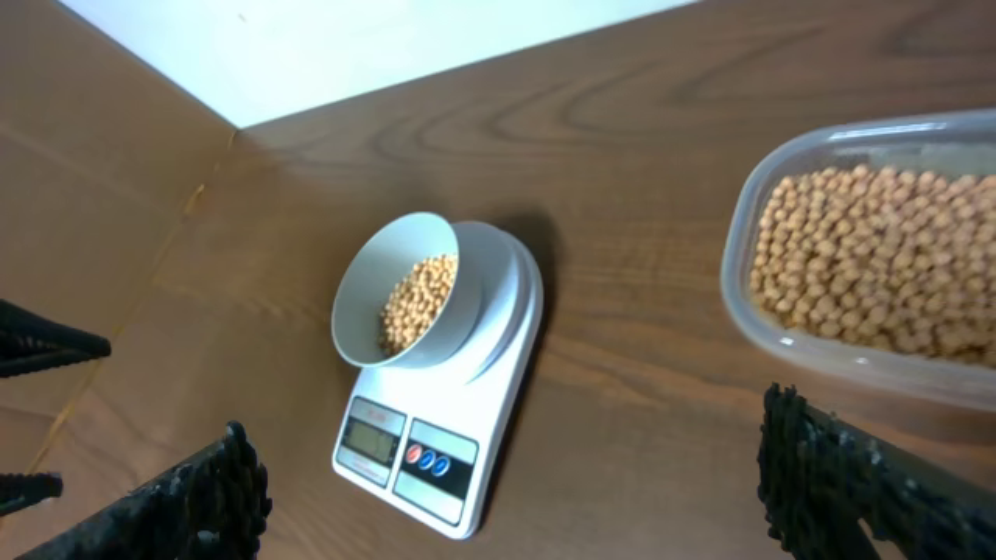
Which way is the scale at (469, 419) from the gripper, left or right? Left.
The bowl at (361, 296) is on the left or the right of the end effector? Left.
From where this photo was taken, how far away is the scale? Roughly is fine. 34 cm.
